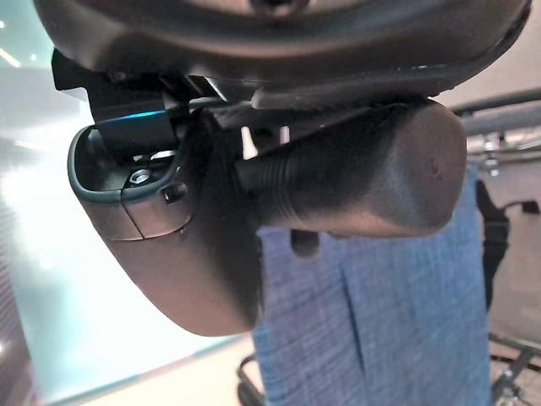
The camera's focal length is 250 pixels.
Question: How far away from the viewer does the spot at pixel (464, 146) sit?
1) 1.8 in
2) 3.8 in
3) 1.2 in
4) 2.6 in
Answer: 4) 2.6 in

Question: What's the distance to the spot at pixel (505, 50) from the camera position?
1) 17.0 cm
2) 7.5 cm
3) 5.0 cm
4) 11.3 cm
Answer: 3) 5.0 cm

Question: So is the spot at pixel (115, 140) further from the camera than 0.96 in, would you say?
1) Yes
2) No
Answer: 1) Yes

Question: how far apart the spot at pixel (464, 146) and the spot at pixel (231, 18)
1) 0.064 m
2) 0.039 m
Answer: 1) 0.064 m

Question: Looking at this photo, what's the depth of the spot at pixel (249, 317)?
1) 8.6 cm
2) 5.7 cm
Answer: 1) 8.6 cm

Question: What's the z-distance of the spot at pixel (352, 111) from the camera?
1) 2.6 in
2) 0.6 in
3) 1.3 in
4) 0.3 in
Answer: 1) 2.6 in

